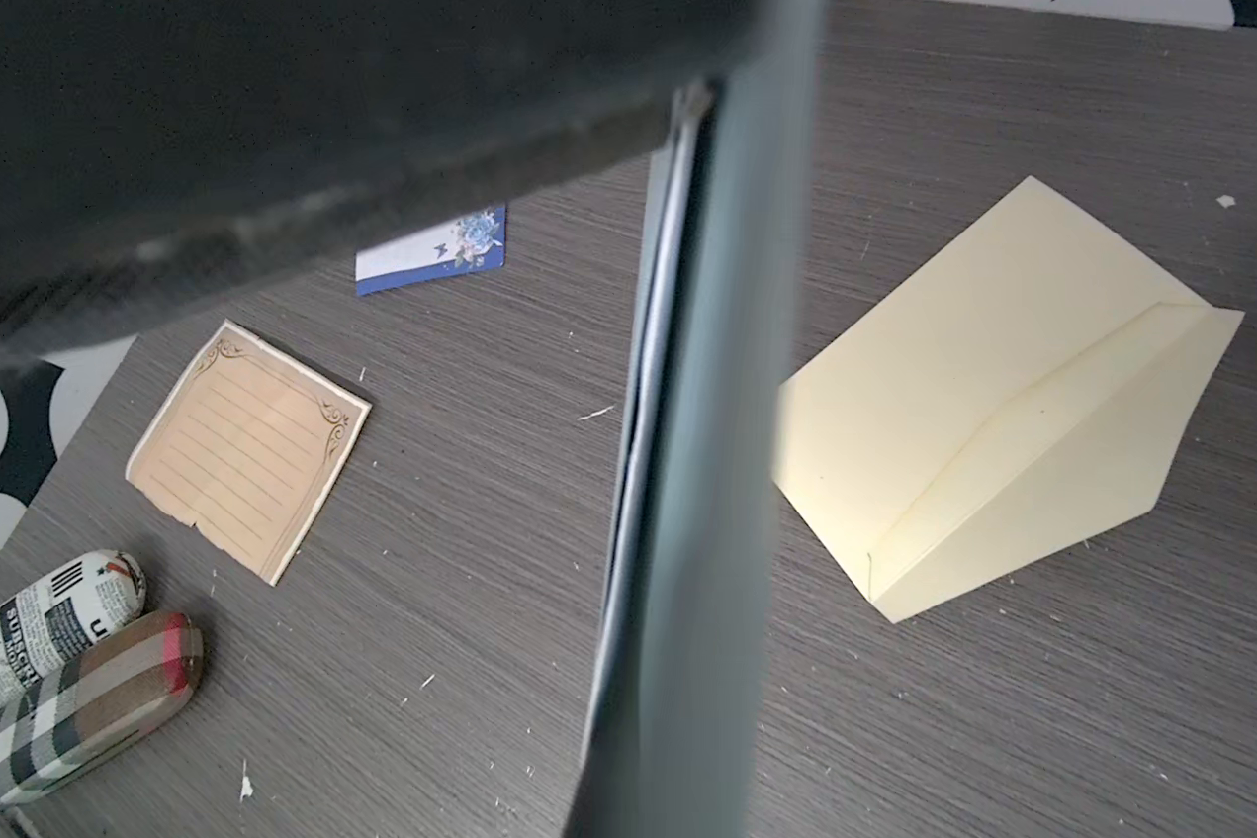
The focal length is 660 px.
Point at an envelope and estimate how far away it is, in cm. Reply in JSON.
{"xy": [985, 421], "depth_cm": 33.7}
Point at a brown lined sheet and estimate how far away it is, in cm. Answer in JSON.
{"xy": [240, 454], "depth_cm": 47.8}
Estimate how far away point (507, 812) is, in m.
0.344
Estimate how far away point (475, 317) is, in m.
0.461
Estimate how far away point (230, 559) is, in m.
0.452
